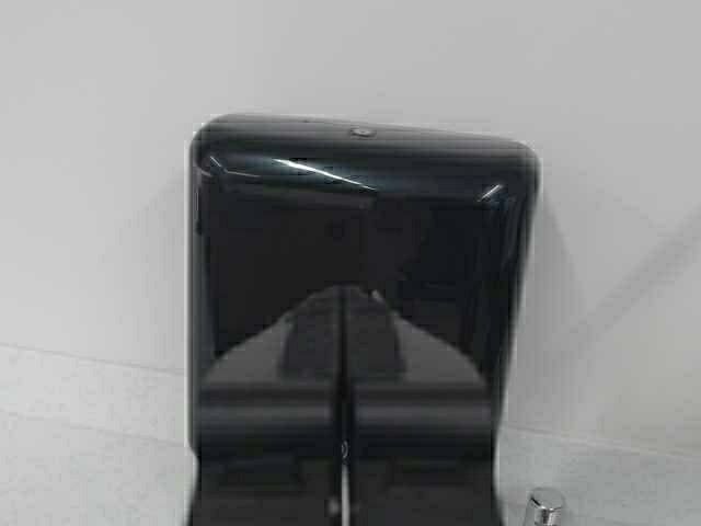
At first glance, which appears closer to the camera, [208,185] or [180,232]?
[208,185]

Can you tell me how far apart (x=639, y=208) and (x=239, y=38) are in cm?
43.5

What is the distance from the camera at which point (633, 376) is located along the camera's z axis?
0.772m

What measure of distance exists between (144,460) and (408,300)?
431 mm

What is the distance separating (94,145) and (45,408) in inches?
13.88

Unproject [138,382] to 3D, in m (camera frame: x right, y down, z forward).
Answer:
(-0.261, 0.121, 0.889)

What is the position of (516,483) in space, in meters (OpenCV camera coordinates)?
(0.187, 0.227, 0.828)

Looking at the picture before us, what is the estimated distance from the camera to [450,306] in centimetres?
61.0

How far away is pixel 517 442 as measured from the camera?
0.813 metres

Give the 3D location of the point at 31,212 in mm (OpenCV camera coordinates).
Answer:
(-373, -84, 846)

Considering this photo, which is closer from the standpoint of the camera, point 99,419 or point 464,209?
point 464,209

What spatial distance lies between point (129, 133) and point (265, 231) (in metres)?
0.265

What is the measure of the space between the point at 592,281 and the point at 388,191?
0.905ft

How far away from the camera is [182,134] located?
0.780 m

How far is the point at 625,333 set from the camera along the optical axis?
76.0cm

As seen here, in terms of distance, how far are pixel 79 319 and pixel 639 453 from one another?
26.12 inches

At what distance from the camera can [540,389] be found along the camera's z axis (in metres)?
0.795

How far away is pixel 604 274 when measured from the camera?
746 mm

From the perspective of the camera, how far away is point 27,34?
0.777 m

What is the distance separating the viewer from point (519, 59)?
0.698 m

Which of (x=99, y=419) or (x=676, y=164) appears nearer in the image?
(x=676, y=164)
